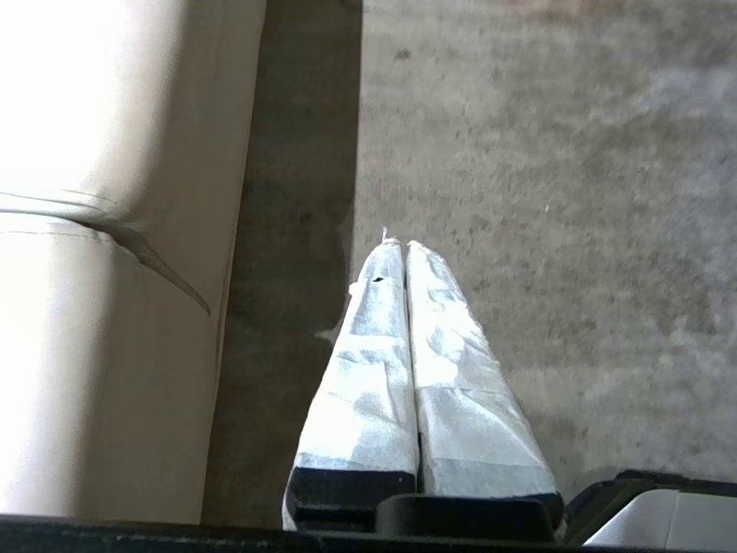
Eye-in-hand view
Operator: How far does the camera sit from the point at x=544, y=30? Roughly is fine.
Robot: About 83 centimetres.
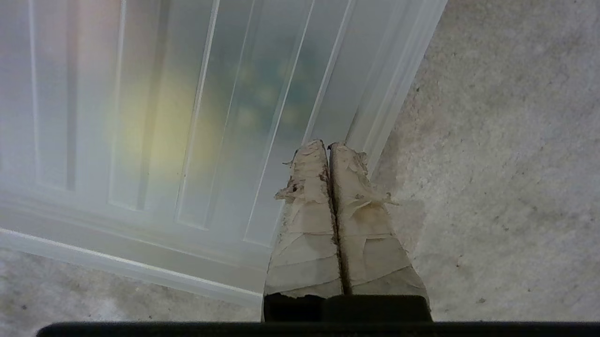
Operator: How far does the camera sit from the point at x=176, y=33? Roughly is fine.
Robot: About 19 centimetres.
